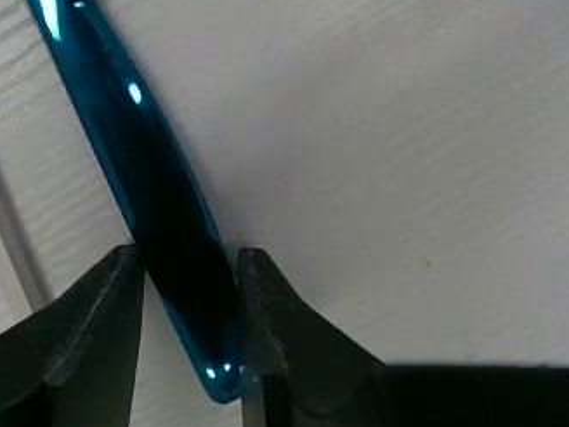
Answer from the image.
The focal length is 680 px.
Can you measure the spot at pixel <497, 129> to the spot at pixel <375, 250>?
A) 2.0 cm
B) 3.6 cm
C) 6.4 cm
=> B) 3.6 cm
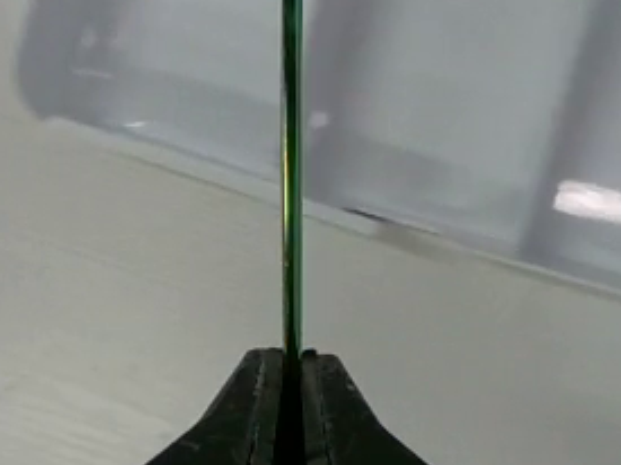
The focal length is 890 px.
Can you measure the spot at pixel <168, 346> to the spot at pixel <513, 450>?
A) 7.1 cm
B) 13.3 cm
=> B) 13.3 cm
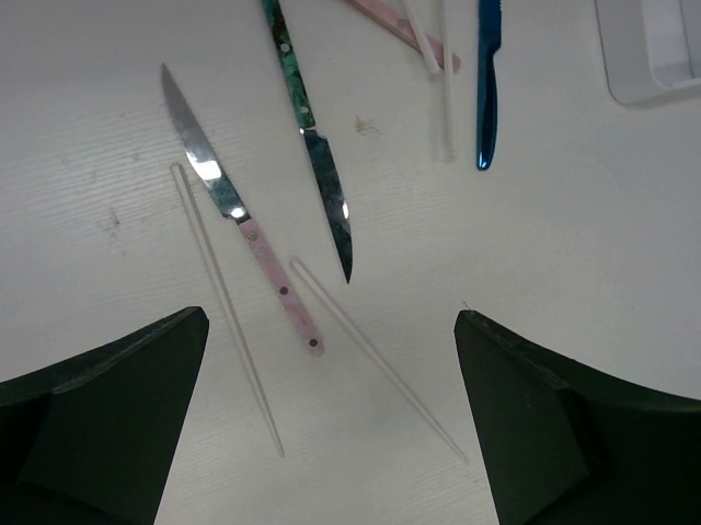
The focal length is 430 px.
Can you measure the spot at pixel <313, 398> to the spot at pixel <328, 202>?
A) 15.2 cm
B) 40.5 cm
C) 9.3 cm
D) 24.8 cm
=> A) 15.2 cm
